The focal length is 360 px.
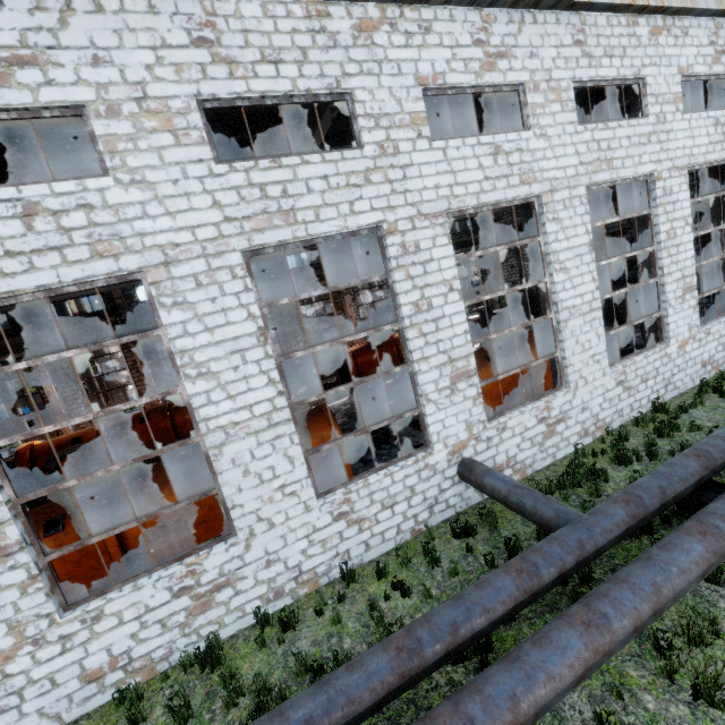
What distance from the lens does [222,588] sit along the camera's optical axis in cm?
688

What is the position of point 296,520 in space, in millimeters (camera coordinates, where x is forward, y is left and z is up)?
(7320, 1338, -3191)

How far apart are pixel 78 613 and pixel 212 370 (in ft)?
14.9

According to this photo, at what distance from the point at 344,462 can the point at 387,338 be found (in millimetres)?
13807

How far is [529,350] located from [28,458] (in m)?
22.4

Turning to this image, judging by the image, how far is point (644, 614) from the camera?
442cm

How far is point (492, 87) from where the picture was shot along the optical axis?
8336 millimetres

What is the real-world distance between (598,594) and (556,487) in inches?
173

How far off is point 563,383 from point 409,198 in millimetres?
6540

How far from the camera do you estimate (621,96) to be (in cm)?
1499

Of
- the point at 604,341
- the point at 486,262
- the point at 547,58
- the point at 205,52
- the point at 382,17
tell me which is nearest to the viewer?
the point at 205,52

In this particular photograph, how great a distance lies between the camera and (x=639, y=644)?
5.12 m

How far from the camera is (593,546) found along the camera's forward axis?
18.2 ft

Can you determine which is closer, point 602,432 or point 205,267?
point 205,267

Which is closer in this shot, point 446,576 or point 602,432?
point 446,576

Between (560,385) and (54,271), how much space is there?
11381 millimetres

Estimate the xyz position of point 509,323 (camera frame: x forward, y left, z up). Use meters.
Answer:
(28.16, -11.39, 3.04)

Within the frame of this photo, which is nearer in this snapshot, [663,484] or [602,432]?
[663,484]

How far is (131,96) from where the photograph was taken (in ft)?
18.9

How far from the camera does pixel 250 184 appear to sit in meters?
6.50

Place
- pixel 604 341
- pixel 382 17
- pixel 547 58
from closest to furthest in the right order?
pixel 382 17
pixel 547 58
pixel 604 341

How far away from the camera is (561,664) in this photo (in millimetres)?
4027

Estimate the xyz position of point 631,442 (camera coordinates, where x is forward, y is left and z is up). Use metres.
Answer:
(9.90, -7.35, -2.18)
